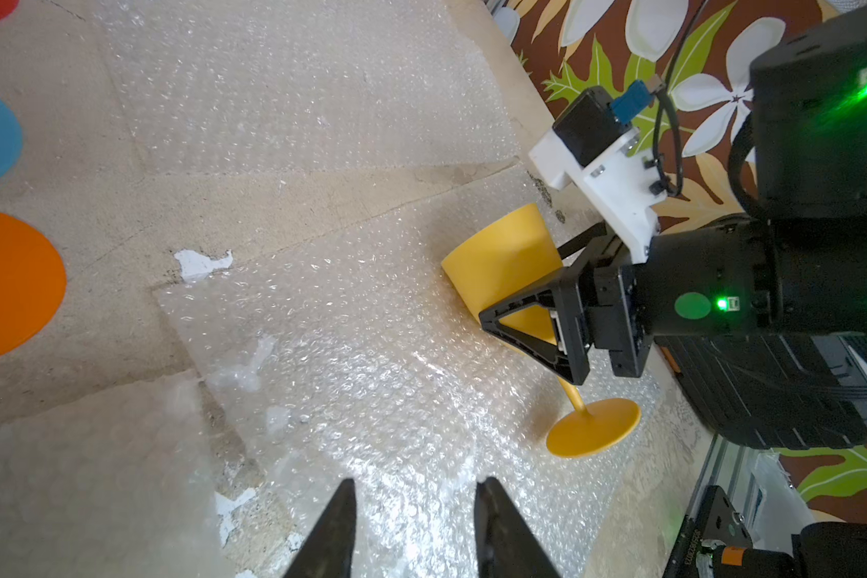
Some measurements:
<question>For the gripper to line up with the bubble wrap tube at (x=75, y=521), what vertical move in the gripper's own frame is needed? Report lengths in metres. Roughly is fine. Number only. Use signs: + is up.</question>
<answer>-0.05</answer>
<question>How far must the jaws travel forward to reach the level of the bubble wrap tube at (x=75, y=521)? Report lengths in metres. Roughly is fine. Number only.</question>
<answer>0.03</answer>
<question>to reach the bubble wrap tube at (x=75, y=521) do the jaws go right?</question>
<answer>No.</answer>
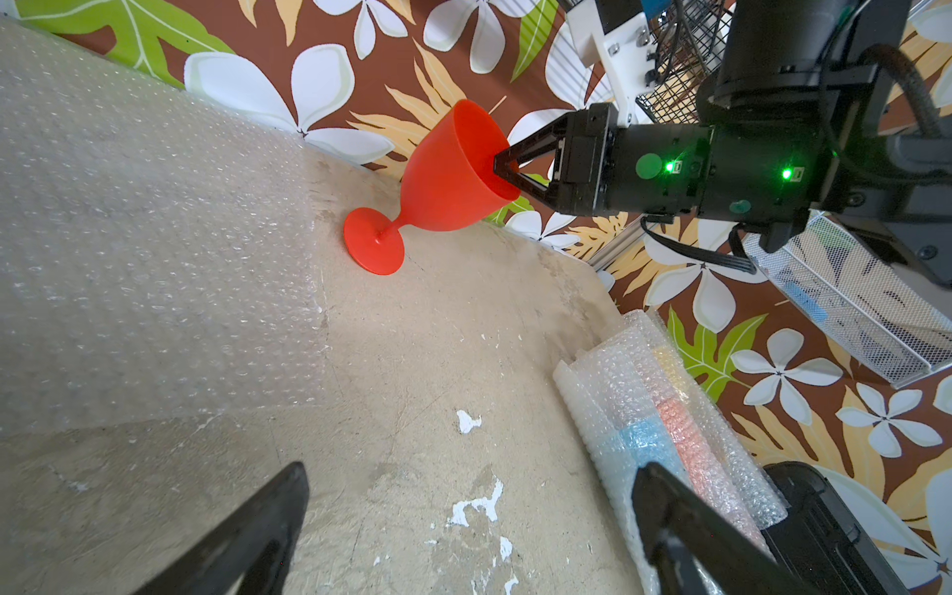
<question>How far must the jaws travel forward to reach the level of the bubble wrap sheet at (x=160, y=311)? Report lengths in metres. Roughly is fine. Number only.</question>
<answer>0.12</answer>
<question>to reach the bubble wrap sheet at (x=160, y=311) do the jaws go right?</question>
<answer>No.</answer>
